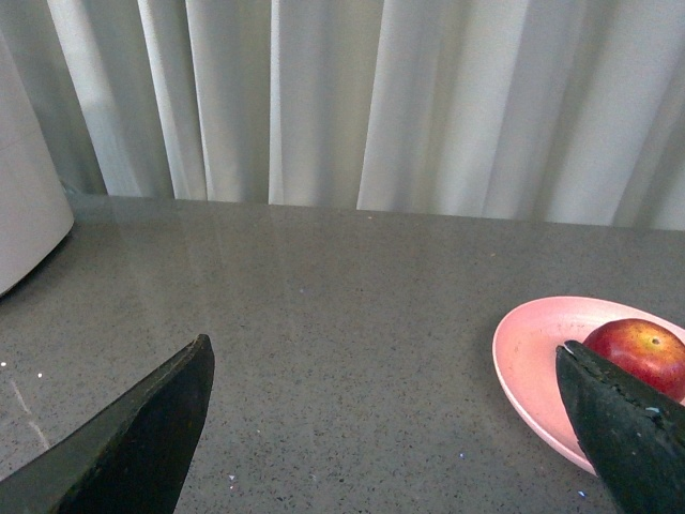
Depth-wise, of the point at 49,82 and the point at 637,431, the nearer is the point at 637,431.
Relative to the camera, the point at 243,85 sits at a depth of 654 mm.
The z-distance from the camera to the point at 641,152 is 632 mm.
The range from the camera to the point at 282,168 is 697 mm.
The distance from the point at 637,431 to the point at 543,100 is 635 mm.
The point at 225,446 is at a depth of 349 mm.
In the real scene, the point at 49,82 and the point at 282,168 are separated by 417 mm, point to point.
